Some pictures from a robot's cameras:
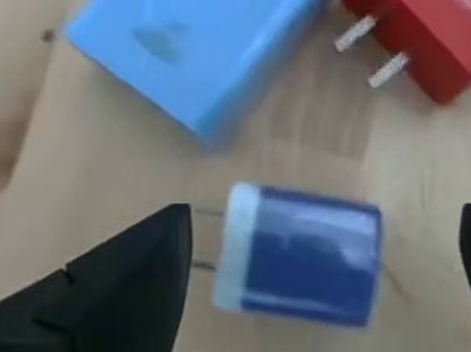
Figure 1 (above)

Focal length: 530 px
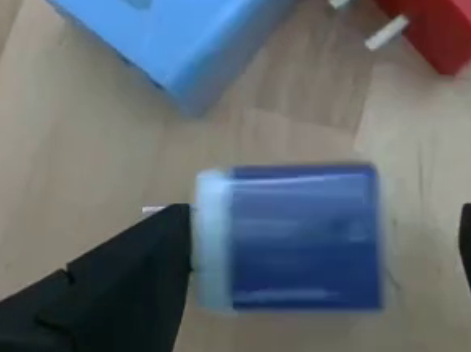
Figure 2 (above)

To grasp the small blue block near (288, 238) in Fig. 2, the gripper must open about 34 mm.
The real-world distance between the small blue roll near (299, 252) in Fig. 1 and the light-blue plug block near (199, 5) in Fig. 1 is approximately 60 mm.
